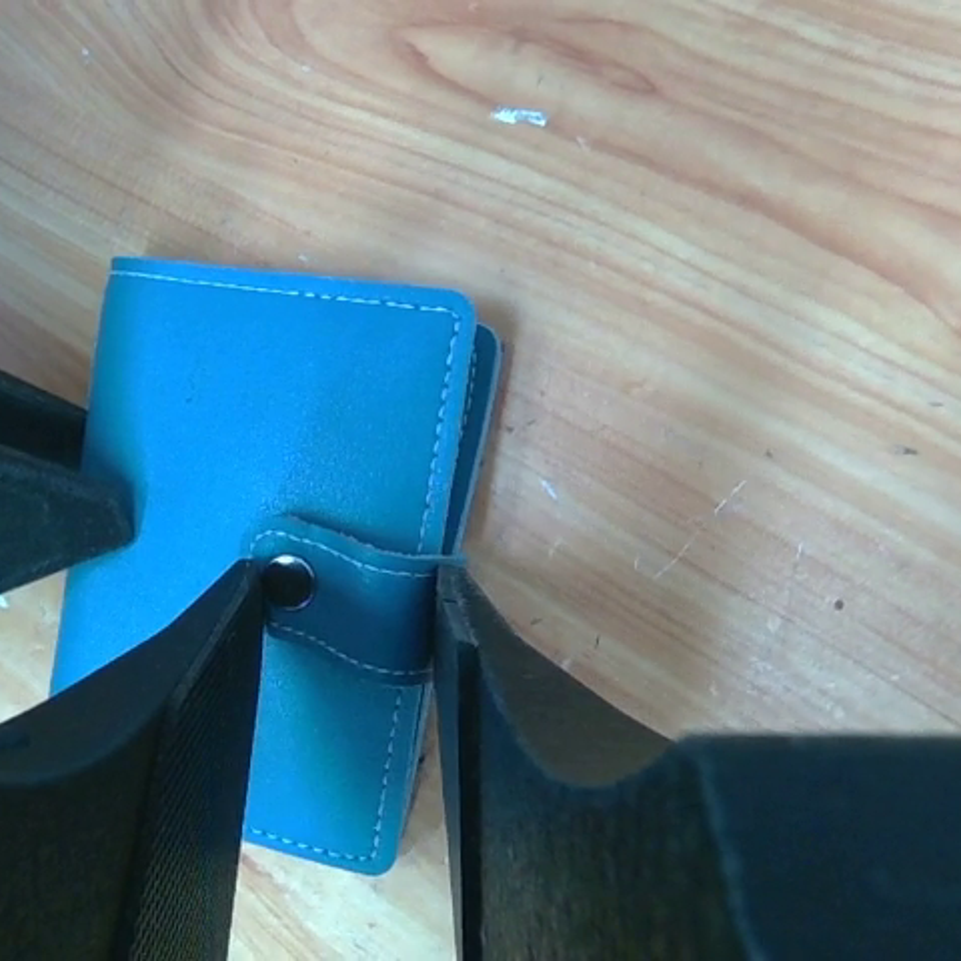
[INFO] lateral move to align with the blue card holder at 291,399: left: 1.1 centimetres
[INFO] fingertips to the blue card holder at 291,399 along approach axis: 2.7 centimetres
